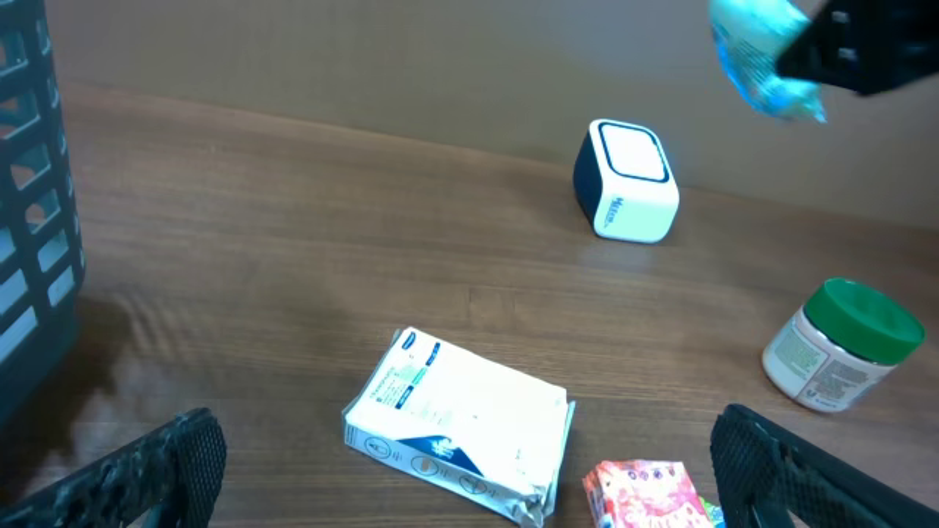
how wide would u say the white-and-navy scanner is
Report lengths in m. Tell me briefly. Probably around 0.115 metres.
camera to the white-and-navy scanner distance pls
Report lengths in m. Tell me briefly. Roughly 0.483 metres from the viewpoint.
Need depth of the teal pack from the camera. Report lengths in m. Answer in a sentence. The teal pack sits about 0.325 metres away.
